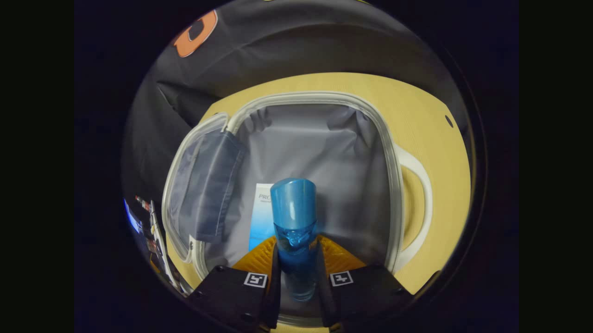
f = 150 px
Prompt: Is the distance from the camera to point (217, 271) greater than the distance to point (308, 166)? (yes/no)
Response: no

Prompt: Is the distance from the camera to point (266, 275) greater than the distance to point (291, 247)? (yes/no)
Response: no

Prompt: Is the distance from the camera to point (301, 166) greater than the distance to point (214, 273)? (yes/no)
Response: yes

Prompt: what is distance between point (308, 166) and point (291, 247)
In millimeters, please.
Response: about 133 mm

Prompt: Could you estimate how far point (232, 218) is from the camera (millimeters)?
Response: about 214 mm

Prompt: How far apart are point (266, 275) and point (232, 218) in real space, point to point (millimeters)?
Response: about 157 mm

